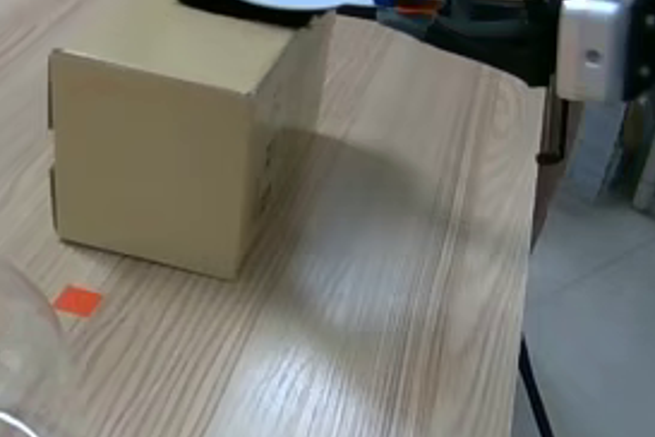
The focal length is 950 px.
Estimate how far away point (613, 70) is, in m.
0.41
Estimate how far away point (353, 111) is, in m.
0.63
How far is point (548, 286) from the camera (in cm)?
180.6
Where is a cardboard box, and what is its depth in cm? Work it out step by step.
Location: (183, 111)
Edge pixels: (143, 259), (201, 13)
Size in pixels = sqrt((201 - 143)**2 + (259 - 13)**2) = 253 px
Actual size ~ 12.4 cm
Depth = focal length * actual size / size in pixels = 950 * 12.4 / 253 = 46.6 cm
